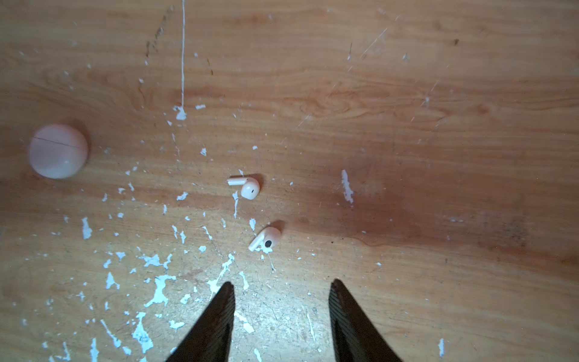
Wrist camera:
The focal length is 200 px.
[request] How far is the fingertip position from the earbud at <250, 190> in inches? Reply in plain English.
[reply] The earbud at <250, 190> is located 3.8 inches from the end effector's fingertips.
